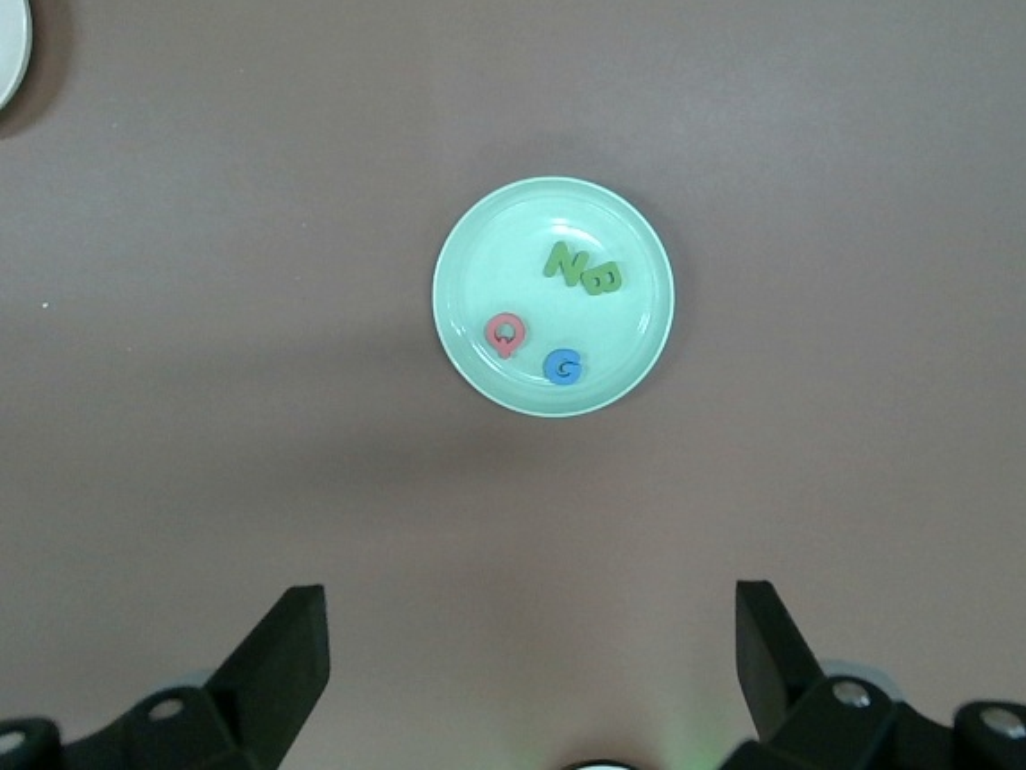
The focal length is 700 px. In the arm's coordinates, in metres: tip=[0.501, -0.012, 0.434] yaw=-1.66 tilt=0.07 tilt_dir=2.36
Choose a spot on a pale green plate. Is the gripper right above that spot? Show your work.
Pale green plate: at (598, 314)
Going straight down, the gripper lands at: (581, 327)
Error right in the image ≈ 0.016 m
Error up in the image ≈ 0.011 m
Image right, in the arm's axes = (cos(yaw), sin(yaw)) = (cos(-1.66), sin(-1.66)) = (-0.089, -0.996)
Image up, in the arm's axes = (-sin(yaw), cos(yaw)) = (0.996, -0.089)
Move = error right · image right + error up · image up = 0.016 · (-0.089, -0.996) + 0.011 · (0.996, -0.089) = (0.010, -0.017) m
Goal = tip + move = (0.501, -0.012) + (0.010, -0.017) = (0.511, -0.029) m
Length of the move = √(0.010² + (-0.017)²) = 0.01972 m
Lined up (within 0.02 m)? 0.01972 < 0.02, so yes
